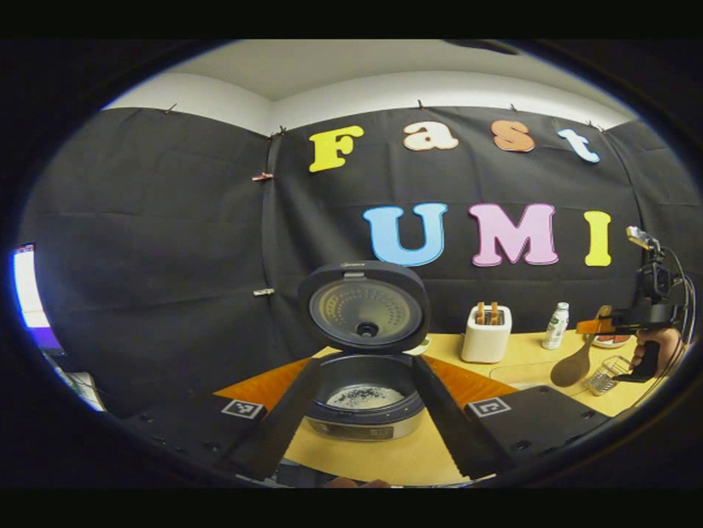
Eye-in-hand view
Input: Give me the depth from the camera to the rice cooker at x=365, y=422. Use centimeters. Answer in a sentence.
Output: The distance between the lens and the rice cooker at x=365, y=422 is 26.6 centimeters.
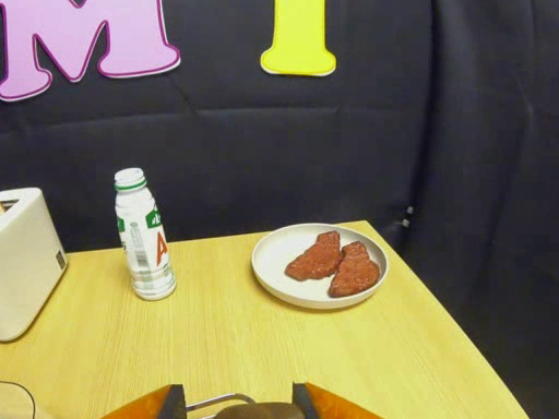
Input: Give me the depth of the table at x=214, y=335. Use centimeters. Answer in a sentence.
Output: The distance between the lens and the table at x=214, y=335 is 39.2 centimeters.
